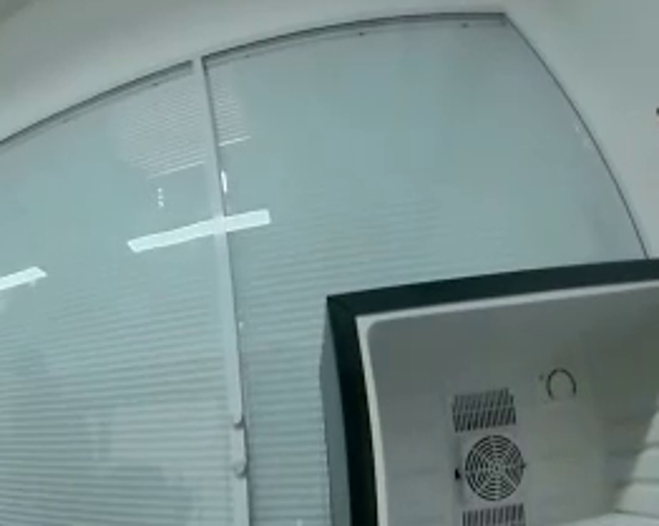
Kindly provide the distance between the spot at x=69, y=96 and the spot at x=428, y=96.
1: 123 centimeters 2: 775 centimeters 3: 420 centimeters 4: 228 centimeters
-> 1
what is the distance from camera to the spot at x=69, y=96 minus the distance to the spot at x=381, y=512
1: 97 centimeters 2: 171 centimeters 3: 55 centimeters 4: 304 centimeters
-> 1
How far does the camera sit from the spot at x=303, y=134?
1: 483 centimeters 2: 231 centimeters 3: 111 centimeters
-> 3
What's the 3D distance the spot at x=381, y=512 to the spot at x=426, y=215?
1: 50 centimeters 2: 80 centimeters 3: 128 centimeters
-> 2
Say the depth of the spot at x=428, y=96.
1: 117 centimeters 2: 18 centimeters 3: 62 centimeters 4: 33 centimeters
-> 1
